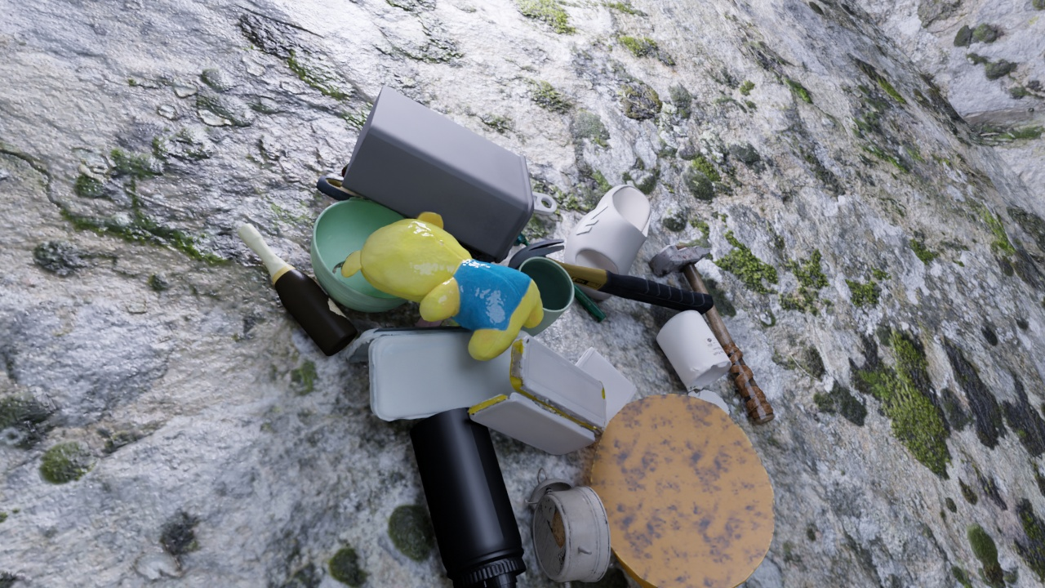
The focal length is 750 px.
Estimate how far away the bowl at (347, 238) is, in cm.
91.2
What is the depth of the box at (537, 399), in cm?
86.0
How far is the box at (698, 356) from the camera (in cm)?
109.7
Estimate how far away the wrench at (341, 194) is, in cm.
101.7
